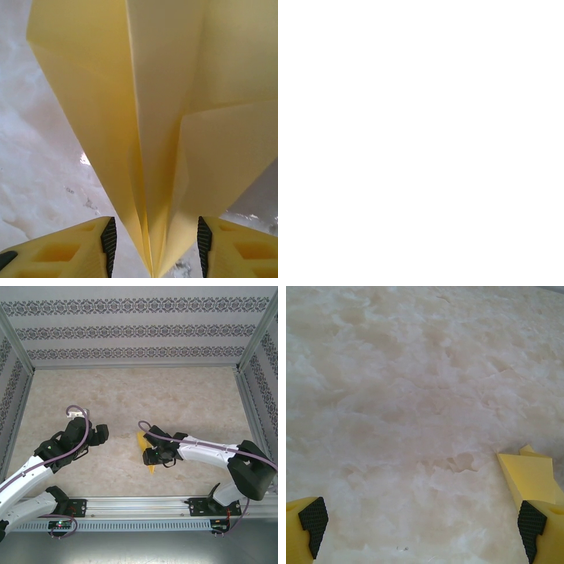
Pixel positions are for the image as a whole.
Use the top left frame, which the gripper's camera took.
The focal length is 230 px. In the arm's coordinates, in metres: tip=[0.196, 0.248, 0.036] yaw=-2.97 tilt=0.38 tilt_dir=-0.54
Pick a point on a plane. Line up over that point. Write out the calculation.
Plane: pixel (162, 115)
Going straight down, the gripper lands at: (170, 202)
Offset right in the picture ~ -0.006 m
Offset up in the picture ~ 0.044 m
Picture right, in the arm's axes = (cos(yaw), sin(yaw)) = (cos(-2.97), sin(-2.97)) = (-0.985, -0.171)
Picture up, in the arm's axes = (-sin(yaw), cos(yaw)) = (0.171, -0.985)
Move = offset right * picture right + offset up * picture up = -0.006 * (-0.985, -0.171) + 0.044 * (0.171, -0.985) = (0.013, -0.042) m
Goal = tip + move = (0.196, 0.248) + (0.013, -0.042) = (0.209, 0.206) m
Distance to move = sqrt(0.013**2 + (-0.042)**2) = 0.044 m
Lined up already (within 0.02 m)? 0.044 >= 0.02, so no
